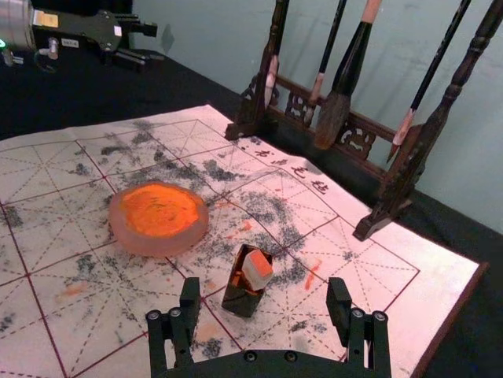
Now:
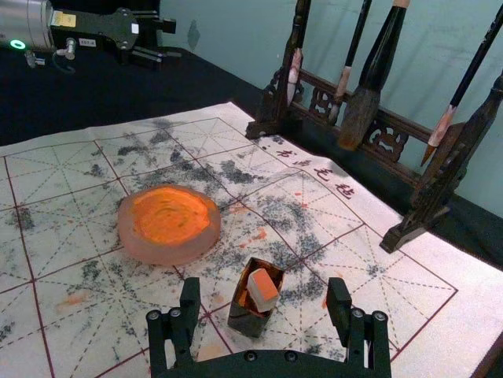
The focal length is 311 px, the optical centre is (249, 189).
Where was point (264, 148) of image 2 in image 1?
[243, 148]
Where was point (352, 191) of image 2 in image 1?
[326, 187]
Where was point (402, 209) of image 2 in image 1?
[371, 202]
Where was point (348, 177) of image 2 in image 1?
[322, 174]
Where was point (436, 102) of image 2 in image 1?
[398, 106]
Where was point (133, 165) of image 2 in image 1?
[117, 164]
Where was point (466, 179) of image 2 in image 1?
[424, 174]
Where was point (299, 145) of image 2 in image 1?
[276, 145]
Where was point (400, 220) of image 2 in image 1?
[369, 212]
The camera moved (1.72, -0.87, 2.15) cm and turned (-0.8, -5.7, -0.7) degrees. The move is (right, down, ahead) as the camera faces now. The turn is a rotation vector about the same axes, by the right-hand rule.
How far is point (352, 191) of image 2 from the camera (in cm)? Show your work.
In image 1: (326, 187)
Lens distortion: small
Without the rotation = (326, 187) rotated by (0.8, 5.7, 0.7) degrees = (360, 184)
Parallax in x = 360 - 352 = 8 px, too small to triangulate
Depth by eye ~ 37.0 cm
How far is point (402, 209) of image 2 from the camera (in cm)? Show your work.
In image 1: (371, 202)
Lens distortion: small
Without the rotation = (371, 202) rotated by (0.8, 5.7, 0.7) degrees = (408, 200)
Parallax in y = 200 - 209 = -9 px, too small to triangulate
Depth by eye ~ 35.7 cm
